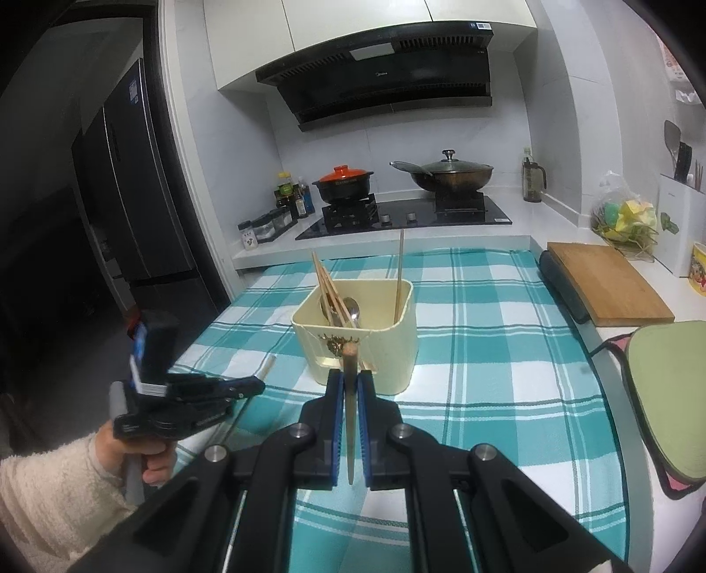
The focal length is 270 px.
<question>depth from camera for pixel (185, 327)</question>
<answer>Around 124.8 cm</answer>
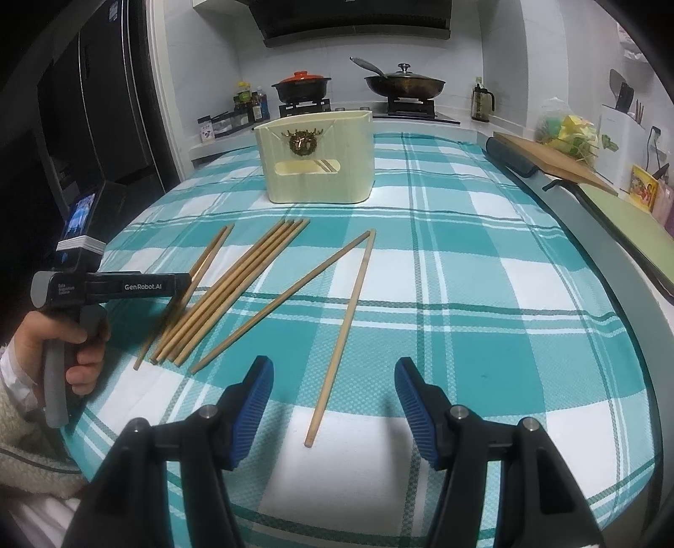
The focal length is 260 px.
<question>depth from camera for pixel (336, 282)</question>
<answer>Around 23.6 cm</answer>
